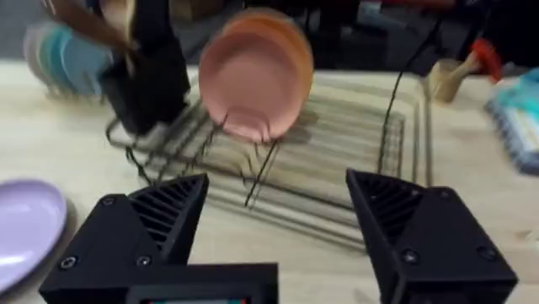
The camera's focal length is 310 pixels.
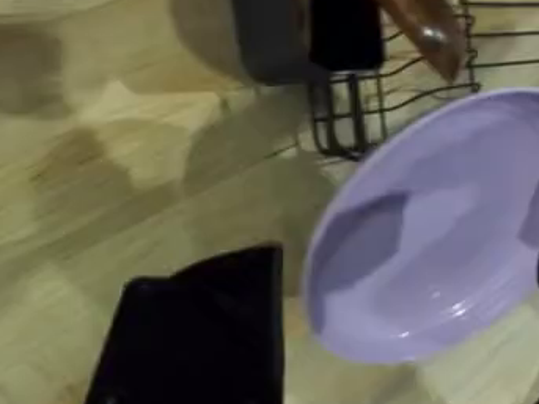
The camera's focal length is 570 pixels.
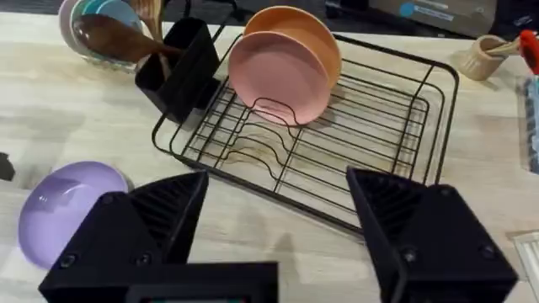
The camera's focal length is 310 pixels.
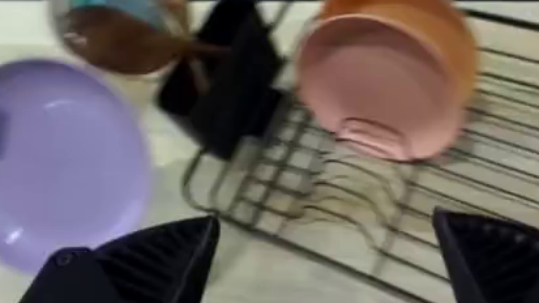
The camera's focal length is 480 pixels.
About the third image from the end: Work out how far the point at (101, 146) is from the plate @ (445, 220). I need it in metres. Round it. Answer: 0.22 meters
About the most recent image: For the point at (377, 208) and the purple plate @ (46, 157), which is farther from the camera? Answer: Farther: the point at (377, 208)
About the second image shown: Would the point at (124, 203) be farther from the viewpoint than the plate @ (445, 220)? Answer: yep
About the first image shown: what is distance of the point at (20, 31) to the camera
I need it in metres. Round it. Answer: Approximately 3.07 meters.
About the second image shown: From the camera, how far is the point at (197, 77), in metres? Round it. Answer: Somewhere near 0.41 meters.
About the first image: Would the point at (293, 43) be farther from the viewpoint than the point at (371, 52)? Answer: nope
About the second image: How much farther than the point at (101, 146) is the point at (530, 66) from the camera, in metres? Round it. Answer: Around 0.20 meters deeper.
